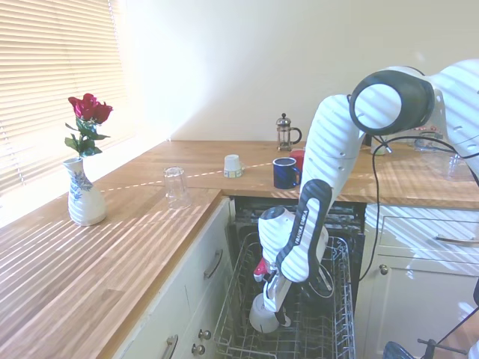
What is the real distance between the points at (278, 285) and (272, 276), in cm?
2.8
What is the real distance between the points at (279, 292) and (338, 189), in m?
0.348
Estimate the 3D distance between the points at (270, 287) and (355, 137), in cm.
43.5
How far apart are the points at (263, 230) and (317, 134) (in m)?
0.289
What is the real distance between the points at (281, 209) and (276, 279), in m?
0.191
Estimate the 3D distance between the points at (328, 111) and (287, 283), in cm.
50.2
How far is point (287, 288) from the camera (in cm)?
83.1
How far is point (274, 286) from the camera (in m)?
0.764
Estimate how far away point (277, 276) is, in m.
0.798
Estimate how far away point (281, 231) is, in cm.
74.8
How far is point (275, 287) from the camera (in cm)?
76.4
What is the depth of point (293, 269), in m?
0.653
